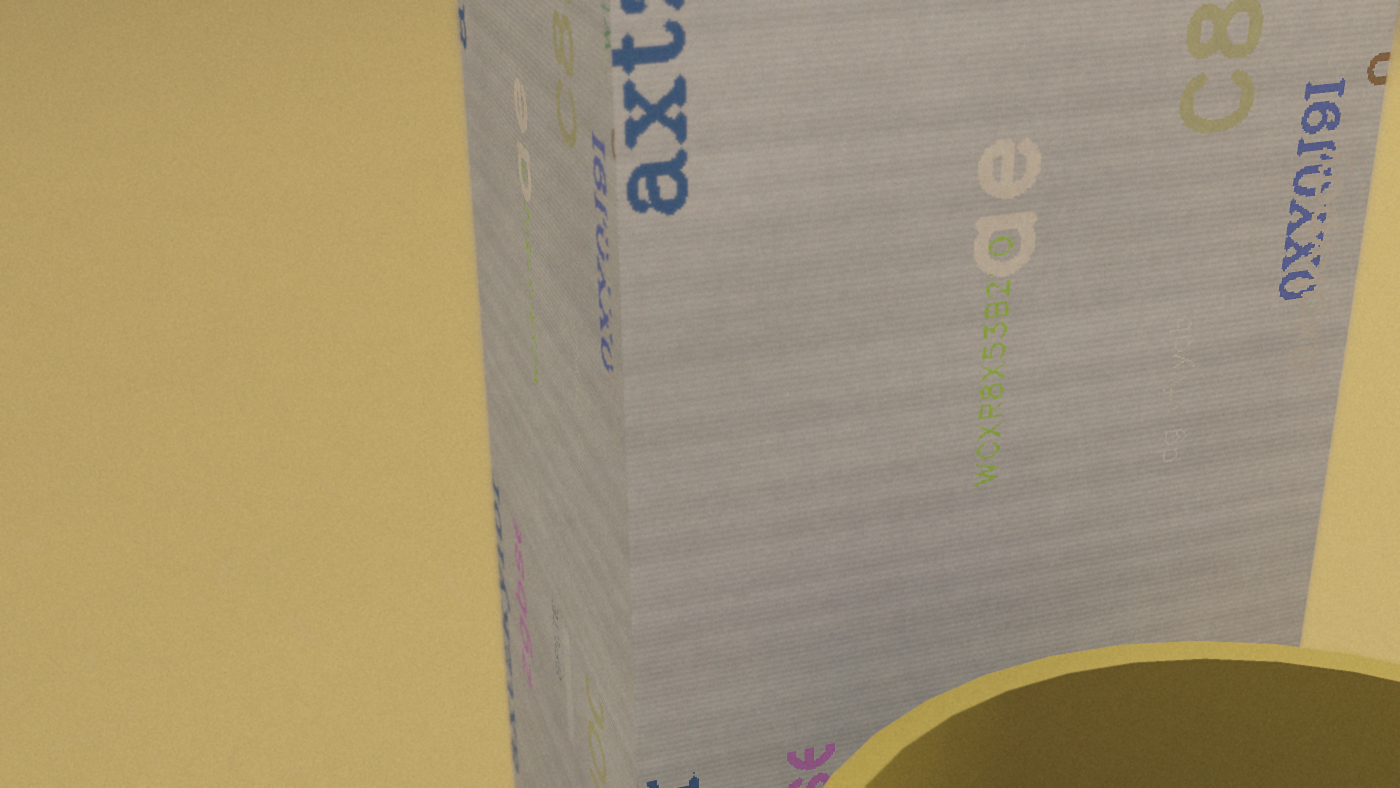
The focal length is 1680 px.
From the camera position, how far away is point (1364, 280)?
54.0cm

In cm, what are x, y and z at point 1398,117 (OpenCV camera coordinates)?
(30.0, -11.9, 72.1)

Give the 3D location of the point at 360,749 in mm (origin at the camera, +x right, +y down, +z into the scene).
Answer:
(-64, 67, 317)

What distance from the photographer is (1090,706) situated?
0.153 meters

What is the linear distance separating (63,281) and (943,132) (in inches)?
18.48

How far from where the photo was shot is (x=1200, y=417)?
17.1 centimetres

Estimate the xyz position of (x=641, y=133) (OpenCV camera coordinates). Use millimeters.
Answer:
(-5, -22, 141)

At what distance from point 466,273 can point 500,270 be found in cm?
36.0

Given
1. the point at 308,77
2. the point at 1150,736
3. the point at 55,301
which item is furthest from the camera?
the point at 308,77

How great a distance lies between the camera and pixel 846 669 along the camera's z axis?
0.170 meters

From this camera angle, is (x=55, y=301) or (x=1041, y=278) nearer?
(x=1041, y=278)

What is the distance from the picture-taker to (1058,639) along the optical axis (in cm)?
17.7

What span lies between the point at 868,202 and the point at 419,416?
0.319m

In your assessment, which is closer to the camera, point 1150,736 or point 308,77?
point 1150,736

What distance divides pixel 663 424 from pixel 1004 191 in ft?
0.124

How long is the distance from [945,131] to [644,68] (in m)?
0.029

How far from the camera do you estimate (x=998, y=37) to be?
0.148 meters

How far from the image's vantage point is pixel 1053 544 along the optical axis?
6.76 inches

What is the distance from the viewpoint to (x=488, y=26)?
0.188 meters

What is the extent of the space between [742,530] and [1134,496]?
43 mm

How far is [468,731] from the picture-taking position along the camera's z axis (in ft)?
1.056

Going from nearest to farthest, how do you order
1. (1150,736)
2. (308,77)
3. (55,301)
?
(1150,736) < (55,301) < (308,77)
